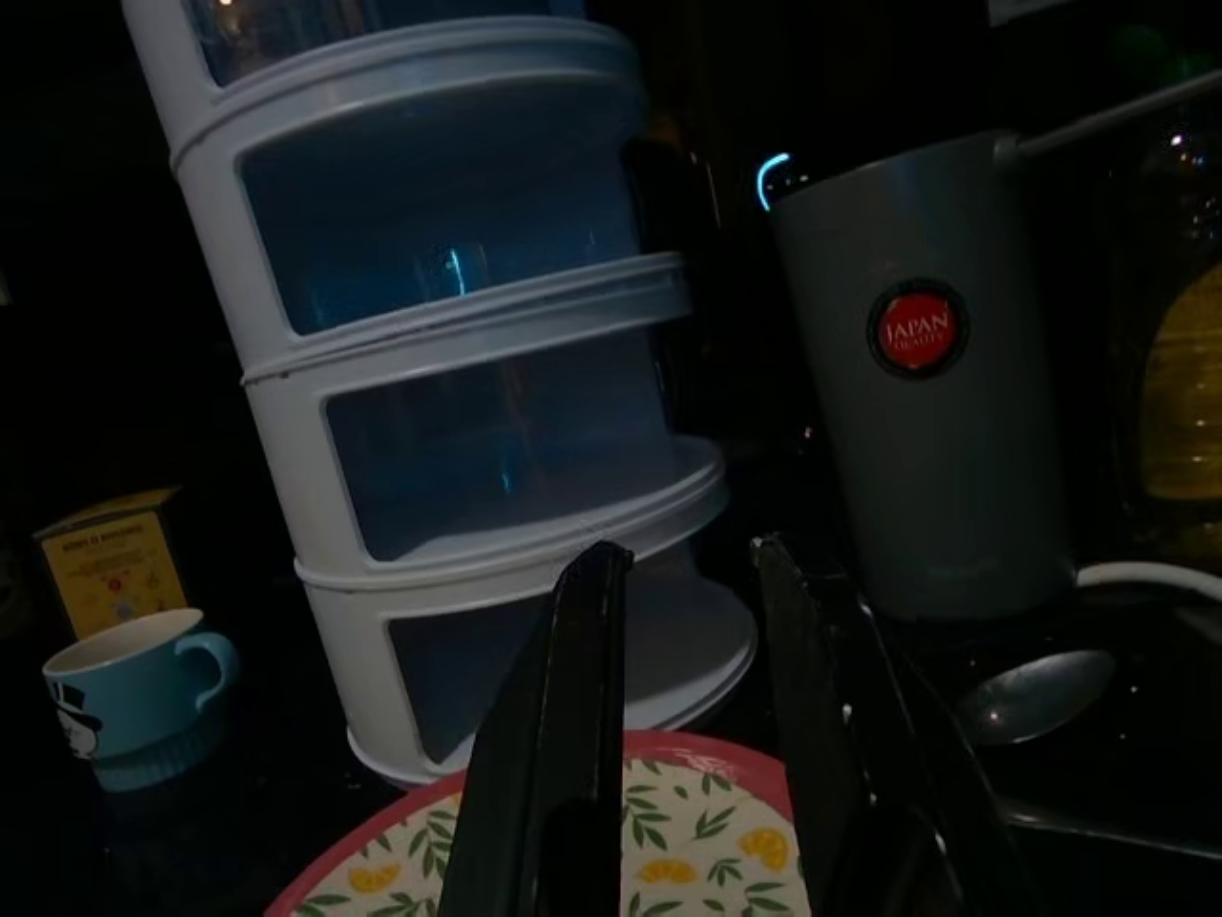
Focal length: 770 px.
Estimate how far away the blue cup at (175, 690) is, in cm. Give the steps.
Real size ≈ 10.1 cm
Endpoints: (66, 731), (237, 667)
Size in the image = sqrt((237 - 66)^2 + (731 - 667)^2) = 183 px
Distance from the camera = focal length * real size / size in the image = 770 * 10.1 / 183 = 42.5 cm
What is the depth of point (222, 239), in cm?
33.5
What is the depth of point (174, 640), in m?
0.46
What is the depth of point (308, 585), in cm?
36.3
